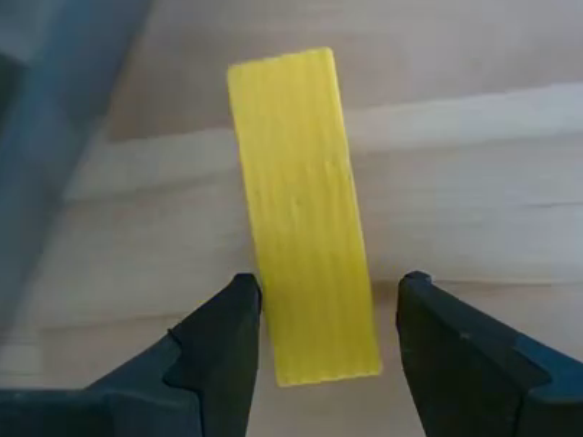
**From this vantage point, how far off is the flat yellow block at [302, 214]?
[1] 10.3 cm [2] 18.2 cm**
[1] 10.3 cm

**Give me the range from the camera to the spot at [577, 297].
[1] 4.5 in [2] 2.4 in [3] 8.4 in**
[1] 4.5 in

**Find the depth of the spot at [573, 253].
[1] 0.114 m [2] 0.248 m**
[1] 0.114 m

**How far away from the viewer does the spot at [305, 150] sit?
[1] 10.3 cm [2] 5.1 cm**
[1] 10.3 cm

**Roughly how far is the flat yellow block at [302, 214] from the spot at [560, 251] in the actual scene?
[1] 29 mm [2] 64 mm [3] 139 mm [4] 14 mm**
[2] 64 mm

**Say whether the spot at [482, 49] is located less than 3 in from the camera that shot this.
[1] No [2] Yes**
[1] No

